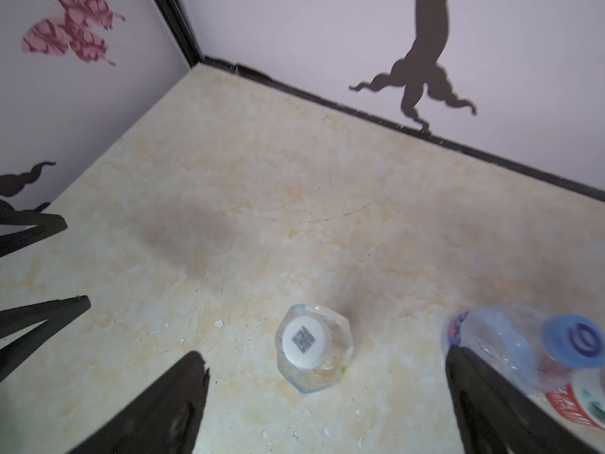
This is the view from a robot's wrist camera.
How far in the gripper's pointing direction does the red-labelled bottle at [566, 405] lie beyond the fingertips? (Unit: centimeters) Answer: 9.1 cm.
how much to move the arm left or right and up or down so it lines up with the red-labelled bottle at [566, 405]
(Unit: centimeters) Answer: 24.2 cm right, then 18.6 cm down.
